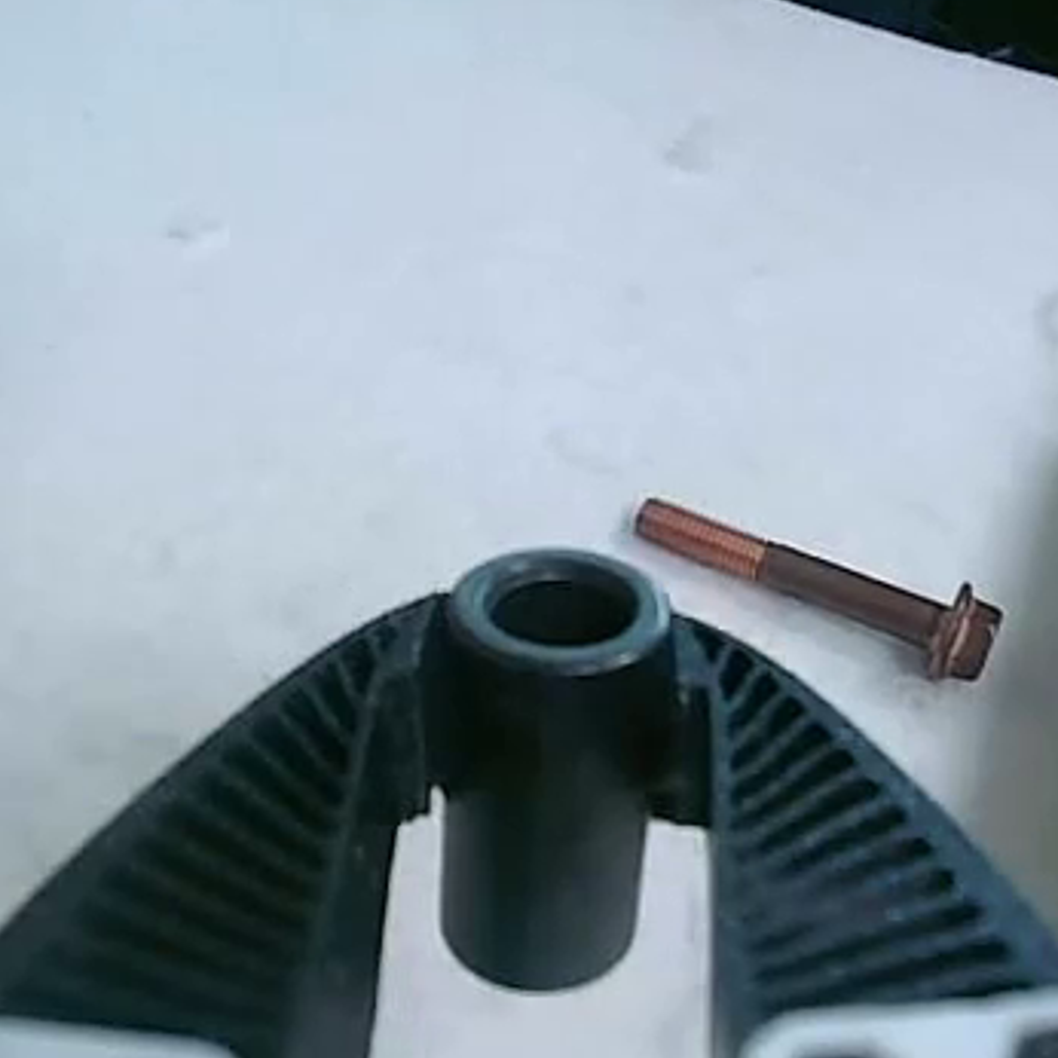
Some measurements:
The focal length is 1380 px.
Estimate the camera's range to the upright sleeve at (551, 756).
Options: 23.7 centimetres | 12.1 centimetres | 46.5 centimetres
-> 12.1 centimetres
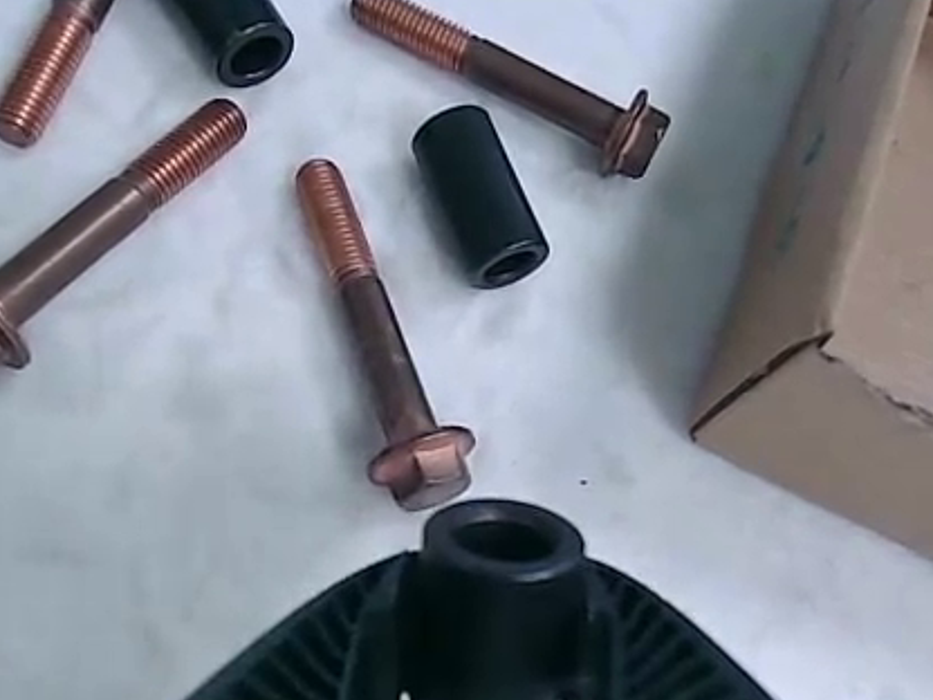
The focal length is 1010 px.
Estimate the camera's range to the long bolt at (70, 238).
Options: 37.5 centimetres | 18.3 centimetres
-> 18.3 centimetres
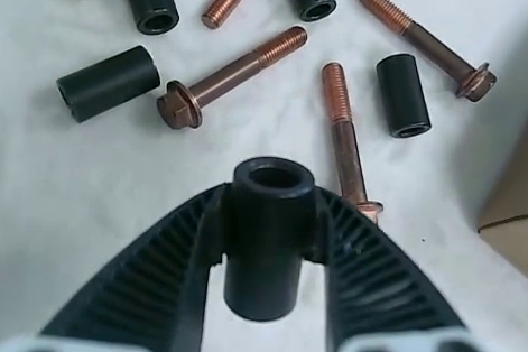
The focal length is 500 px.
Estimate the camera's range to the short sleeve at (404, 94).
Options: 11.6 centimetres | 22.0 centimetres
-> 22.0 centimetres
